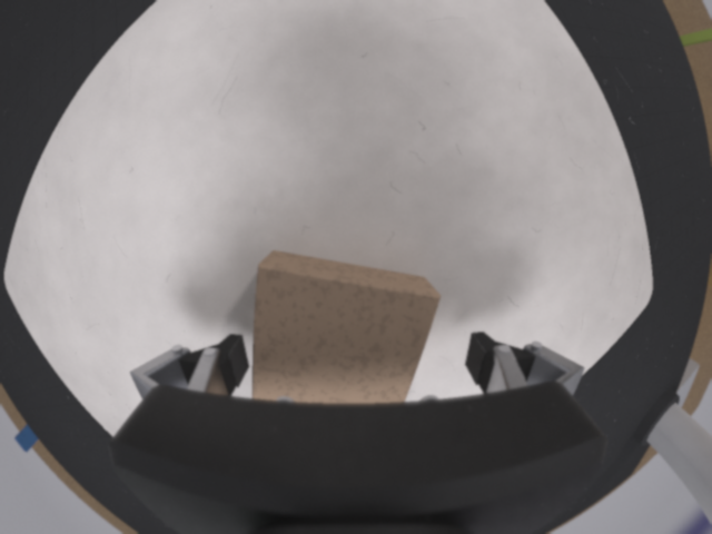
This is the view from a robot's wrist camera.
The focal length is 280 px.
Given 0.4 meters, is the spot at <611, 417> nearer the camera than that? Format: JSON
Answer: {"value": true}
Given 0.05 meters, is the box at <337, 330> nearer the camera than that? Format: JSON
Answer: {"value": false}
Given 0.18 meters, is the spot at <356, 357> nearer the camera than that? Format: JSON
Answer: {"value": true}
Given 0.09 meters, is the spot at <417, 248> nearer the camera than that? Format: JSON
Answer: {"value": false}
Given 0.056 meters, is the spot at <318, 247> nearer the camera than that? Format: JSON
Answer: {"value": false}
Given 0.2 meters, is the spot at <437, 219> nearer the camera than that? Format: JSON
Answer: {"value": true}
